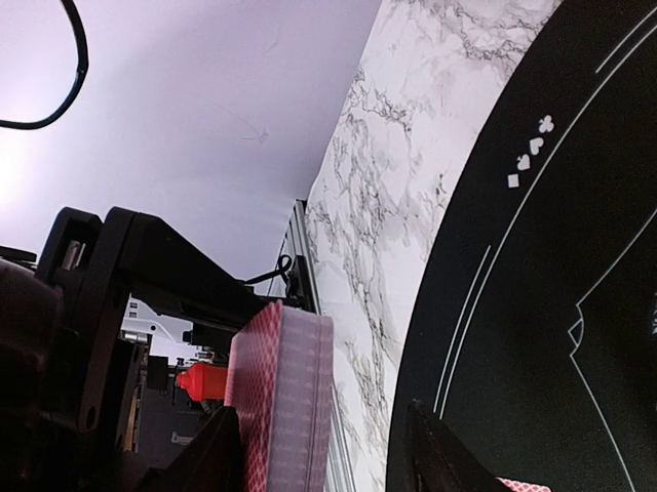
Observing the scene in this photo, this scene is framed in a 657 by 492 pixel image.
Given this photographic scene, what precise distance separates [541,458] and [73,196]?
0.712m

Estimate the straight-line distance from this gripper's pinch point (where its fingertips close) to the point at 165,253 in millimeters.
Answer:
69

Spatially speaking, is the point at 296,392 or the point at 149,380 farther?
the point at 149,380

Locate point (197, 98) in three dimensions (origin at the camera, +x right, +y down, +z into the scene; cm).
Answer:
(-17.4, -20.5, 45.4)

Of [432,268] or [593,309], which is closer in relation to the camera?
[593,309]

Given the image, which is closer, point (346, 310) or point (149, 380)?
point (346, 310)

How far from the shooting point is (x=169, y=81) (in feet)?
1.401

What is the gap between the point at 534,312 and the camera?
132mm

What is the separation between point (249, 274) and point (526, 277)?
645mm

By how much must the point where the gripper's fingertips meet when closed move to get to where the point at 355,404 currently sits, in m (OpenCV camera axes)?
(0.029, 0.087, 0.190)

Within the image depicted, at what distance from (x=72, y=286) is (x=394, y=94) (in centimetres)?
28.8

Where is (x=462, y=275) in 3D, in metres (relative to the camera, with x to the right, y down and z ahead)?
(0.078, 0.017, 0.183)

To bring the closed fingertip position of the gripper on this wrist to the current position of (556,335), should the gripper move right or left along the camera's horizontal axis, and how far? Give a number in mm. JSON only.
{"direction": "right", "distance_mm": 95}

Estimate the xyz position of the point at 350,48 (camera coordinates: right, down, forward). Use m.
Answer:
(0.041, -0.261, 0.424)

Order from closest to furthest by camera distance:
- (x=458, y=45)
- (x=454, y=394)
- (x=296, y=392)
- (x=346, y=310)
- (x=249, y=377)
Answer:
(x=296, y=392)
(x=249, y=377)
(x=454, y=394)
(x=458, y=45)
(x=346, y=310)

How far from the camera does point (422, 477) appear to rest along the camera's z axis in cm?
7.8

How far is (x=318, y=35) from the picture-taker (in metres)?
0.409

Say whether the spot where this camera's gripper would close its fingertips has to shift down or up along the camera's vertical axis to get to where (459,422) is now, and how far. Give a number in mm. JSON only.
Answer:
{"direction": "down", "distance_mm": 43}

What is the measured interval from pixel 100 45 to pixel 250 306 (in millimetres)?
471

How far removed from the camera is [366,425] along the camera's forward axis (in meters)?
0.258

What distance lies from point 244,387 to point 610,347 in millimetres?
126

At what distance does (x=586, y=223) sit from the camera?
112 millimetres

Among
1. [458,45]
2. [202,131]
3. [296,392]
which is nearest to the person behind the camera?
[296,392]

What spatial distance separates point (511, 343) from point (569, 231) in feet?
0.186

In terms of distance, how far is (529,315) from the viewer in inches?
5.30

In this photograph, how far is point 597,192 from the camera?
107 mm

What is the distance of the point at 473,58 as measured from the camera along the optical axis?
19.0cm
